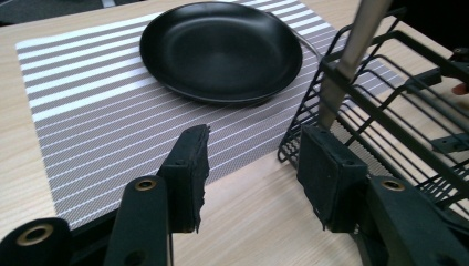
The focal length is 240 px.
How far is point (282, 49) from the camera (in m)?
0.333
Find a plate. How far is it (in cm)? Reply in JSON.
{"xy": [221, 50], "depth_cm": 33.4}
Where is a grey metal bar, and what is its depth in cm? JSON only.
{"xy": [354, 50], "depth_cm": 11.9}
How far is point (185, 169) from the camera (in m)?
0.074
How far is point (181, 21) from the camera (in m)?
0.349
